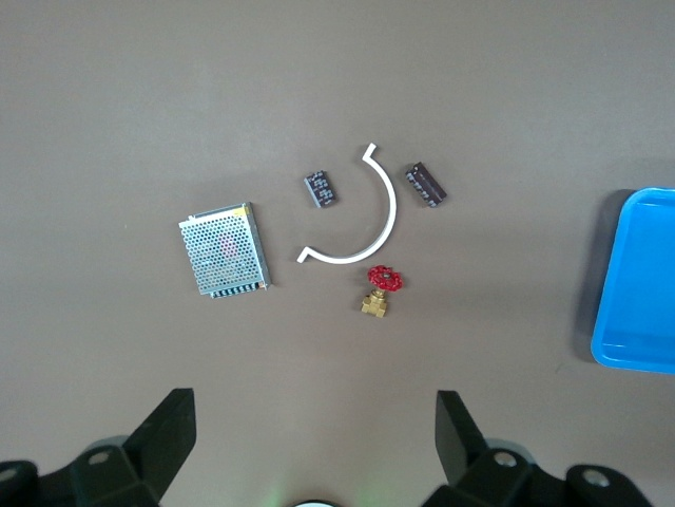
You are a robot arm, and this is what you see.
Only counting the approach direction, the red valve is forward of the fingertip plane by 16.7 in.
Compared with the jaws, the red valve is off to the right.
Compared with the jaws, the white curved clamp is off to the left.
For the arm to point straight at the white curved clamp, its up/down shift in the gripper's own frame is 1.4 in up.
